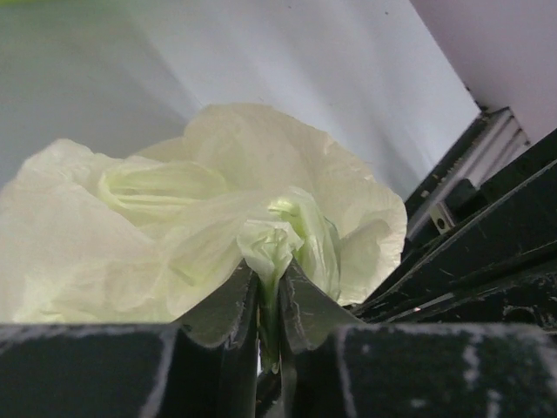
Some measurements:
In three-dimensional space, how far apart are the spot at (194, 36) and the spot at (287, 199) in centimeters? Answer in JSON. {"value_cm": 35.2}
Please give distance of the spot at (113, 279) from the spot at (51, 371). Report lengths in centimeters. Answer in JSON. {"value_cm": 15.6}
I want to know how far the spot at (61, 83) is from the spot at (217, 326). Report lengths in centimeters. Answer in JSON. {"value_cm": 37.3}
